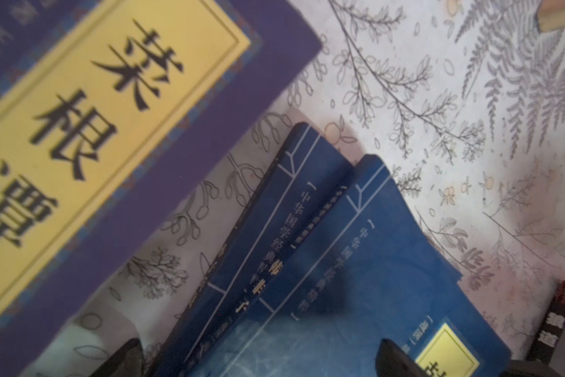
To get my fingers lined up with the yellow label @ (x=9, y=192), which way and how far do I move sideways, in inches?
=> 2.4 in left
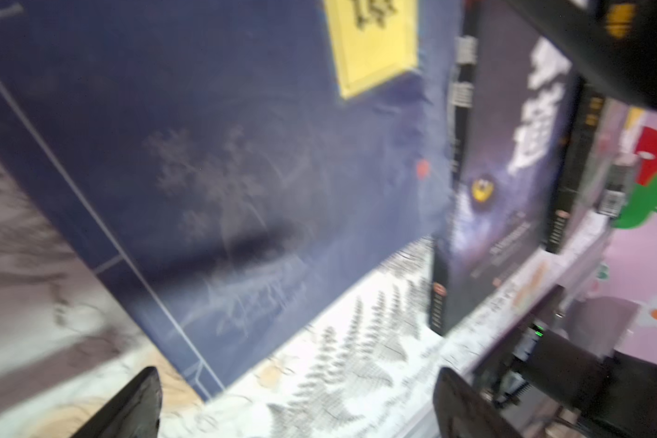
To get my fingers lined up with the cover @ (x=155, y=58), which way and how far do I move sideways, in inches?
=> 1.3 in left
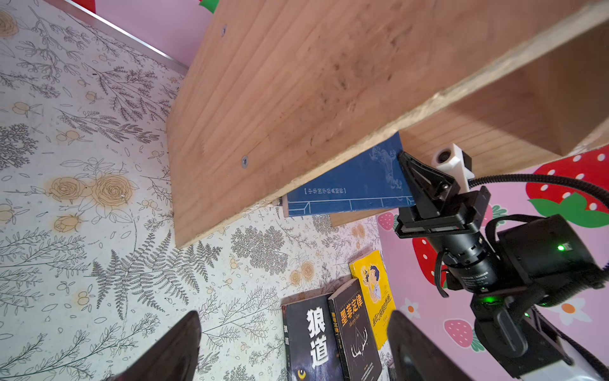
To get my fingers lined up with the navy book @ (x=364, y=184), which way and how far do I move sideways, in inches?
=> 2.7 in right
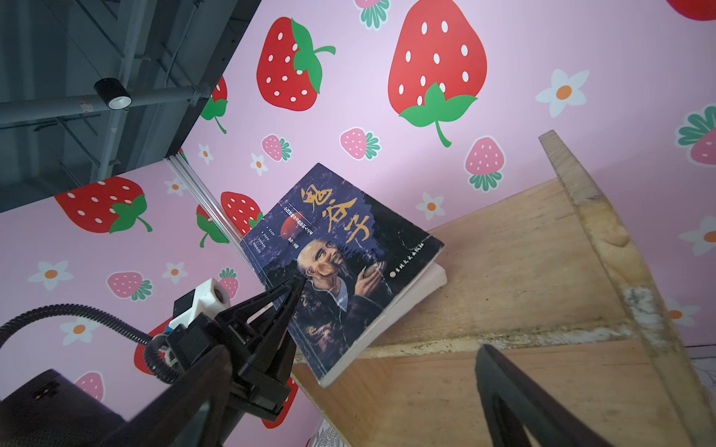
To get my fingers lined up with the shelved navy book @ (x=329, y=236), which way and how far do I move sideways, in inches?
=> 1.2 in left
